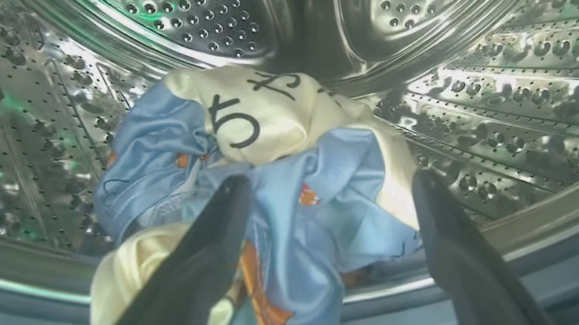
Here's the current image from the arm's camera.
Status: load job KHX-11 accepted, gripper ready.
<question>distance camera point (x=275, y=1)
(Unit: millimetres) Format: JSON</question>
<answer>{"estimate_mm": 343}</answer>
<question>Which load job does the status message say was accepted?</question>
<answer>The accepted load job is KHX-11.</answer>
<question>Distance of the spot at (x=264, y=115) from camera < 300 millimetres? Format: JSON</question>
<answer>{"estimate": true}</answer>
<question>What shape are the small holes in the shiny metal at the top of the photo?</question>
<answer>Round</answer>
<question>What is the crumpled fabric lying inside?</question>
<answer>A perforated metal drum</answer>
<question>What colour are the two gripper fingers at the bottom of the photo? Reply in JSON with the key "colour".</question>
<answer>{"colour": "black"}</answer>
